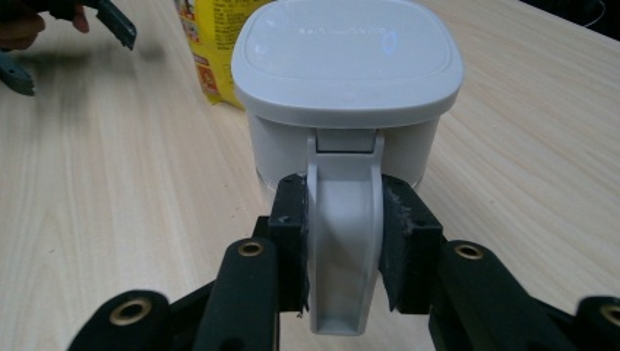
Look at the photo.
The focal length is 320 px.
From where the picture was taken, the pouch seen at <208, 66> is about 241mm away.
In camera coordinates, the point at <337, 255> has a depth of 89mm.
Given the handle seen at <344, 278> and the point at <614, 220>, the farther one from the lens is the point at <614, 220>.
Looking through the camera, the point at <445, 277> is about 66mm away.
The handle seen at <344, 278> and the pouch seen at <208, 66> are 206mm apart.
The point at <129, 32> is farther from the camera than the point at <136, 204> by 89mm.
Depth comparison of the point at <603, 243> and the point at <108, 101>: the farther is the point at <108, 101>.
